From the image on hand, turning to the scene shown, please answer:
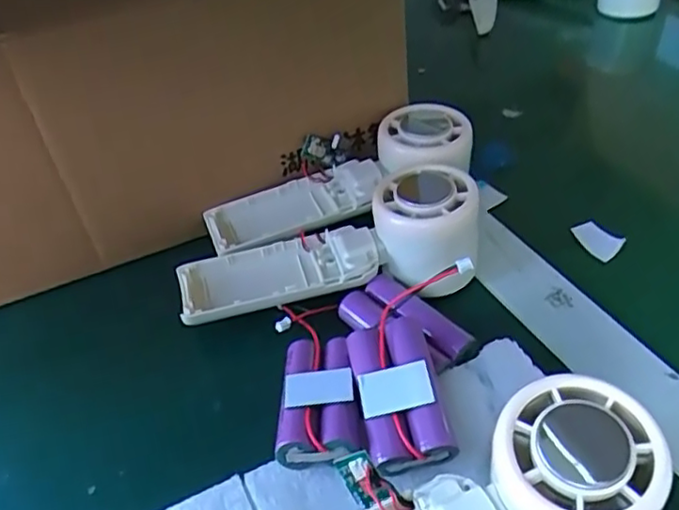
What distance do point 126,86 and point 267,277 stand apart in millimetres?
153

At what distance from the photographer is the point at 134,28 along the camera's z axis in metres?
0.320

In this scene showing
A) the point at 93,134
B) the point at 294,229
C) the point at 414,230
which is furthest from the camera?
the point at 93,134

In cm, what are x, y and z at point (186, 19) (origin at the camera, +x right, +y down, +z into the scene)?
(-7.9, -12.1, 33.3)

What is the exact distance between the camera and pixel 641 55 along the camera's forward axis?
2.119 ft

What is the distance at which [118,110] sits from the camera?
43.5 centimetres

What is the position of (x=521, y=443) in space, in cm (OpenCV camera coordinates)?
(6.3, 6.5, 22.4)

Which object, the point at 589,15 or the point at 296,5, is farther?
the point at 589,15

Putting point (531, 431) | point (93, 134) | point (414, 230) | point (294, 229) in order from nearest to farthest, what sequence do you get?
point (531, 431), point (414, 230), point (294, 229), point (93, 134)

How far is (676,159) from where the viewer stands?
27.79 inches

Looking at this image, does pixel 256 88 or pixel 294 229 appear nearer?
pixel 294 229

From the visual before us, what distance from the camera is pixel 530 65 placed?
0.660 metres

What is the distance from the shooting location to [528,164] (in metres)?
0.719

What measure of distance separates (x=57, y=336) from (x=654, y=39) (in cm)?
60.1

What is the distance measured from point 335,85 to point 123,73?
0.203m

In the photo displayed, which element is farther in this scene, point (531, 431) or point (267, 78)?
point (267, 78)

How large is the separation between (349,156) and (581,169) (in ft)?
1.350

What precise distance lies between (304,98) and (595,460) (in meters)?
0.392

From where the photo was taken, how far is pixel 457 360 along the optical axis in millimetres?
308

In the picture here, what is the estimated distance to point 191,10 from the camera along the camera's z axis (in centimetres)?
32.5

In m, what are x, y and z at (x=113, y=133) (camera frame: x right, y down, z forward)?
(-0.163, -0.088, 0.466)

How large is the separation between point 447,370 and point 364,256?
0.247 ft

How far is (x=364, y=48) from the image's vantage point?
51.3cm
